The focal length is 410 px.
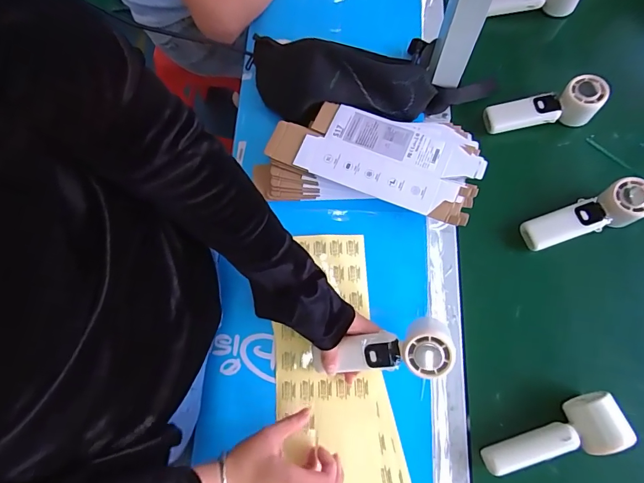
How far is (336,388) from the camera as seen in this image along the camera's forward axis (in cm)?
51.3

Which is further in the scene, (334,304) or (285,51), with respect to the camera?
(285,51)

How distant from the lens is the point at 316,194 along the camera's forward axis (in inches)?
23.12

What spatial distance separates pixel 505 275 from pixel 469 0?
1.180 ft

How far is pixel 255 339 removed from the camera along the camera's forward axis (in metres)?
0.54

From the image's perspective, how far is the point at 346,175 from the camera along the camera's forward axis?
565mm

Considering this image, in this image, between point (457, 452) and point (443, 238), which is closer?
point (457, 452)

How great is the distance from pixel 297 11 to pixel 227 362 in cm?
60.7

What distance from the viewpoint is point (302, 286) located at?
17.05 inches

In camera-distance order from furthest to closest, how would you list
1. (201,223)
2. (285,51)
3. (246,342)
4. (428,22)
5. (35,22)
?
(428,22) → (285,51) → (246,342) → (201,223) → (35,22)

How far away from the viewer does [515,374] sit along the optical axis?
21.13 inches

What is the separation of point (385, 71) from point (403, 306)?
1.115 ft

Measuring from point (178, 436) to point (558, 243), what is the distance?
54.5 centimetres

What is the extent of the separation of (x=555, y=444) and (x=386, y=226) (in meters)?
0.33

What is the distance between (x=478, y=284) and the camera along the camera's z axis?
0.59 m

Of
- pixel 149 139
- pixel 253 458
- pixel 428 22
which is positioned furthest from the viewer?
pixel 428 22

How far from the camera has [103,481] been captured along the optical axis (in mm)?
343

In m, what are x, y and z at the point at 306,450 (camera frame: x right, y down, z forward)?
(-0.019, 0.248, 0.482)

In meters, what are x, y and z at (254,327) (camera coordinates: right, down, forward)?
(-0.089, 0.114, 0.537)

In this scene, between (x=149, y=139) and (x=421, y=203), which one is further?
(x=421, y=203)

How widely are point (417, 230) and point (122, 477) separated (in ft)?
1.45

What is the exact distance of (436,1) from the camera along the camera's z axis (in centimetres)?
72.8

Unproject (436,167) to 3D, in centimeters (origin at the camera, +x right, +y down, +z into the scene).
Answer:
(15.8, -10.1, 55.7)
